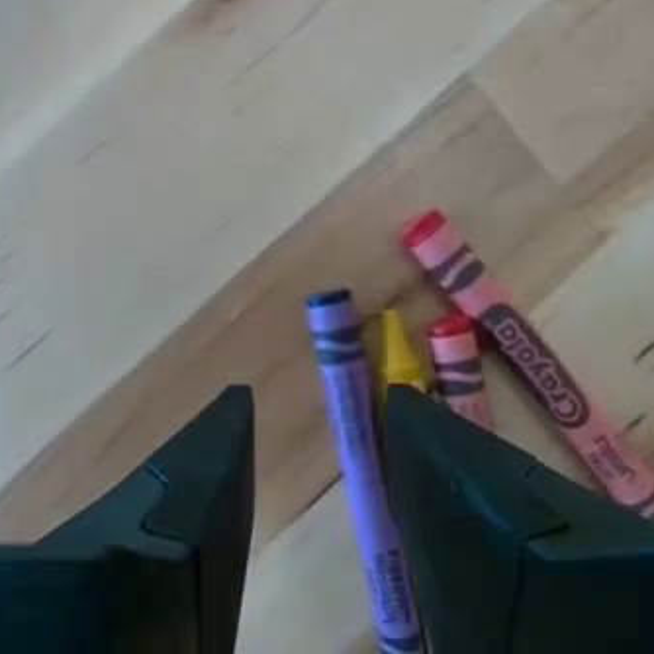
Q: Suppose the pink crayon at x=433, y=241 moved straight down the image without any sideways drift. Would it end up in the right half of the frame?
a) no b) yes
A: b) yes
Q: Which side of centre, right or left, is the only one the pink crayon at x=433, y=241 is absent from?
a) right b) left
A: b) left
